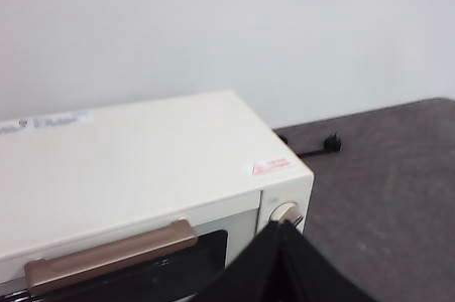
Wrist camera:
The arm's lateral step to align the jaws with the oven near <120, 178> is 6.0 inches left.
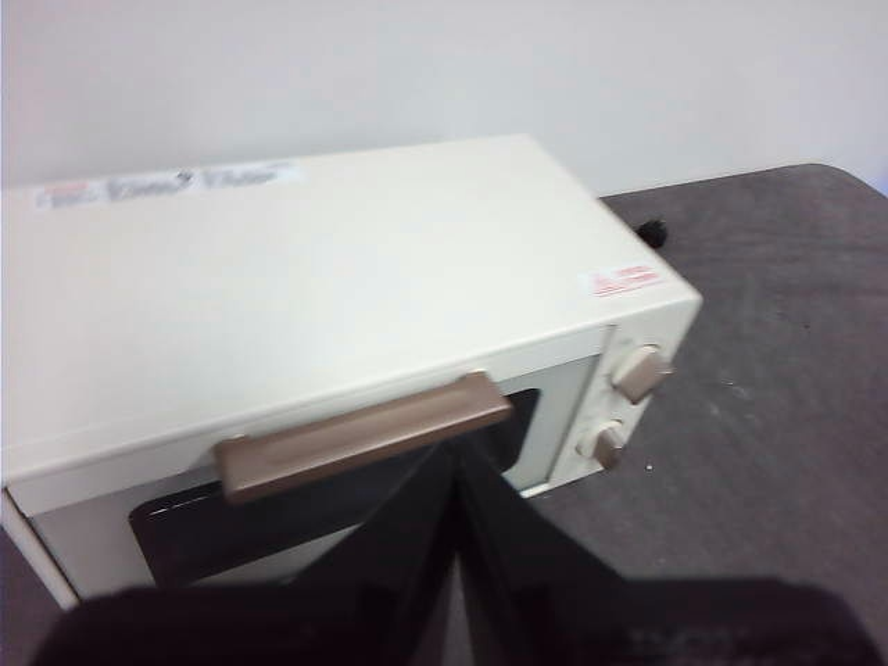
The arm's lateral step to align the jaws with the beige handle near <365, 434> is 1.6 inches left.
